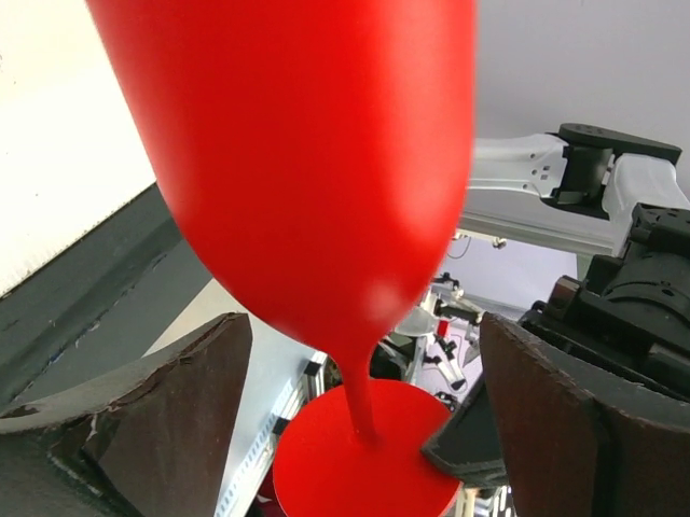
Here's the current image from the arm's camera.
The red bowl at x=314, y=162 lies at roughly 9.1 cm from the camera.
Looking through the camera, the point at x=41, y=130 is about 27.3 cm away.
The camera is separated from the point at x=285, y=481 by 16.9 cm.
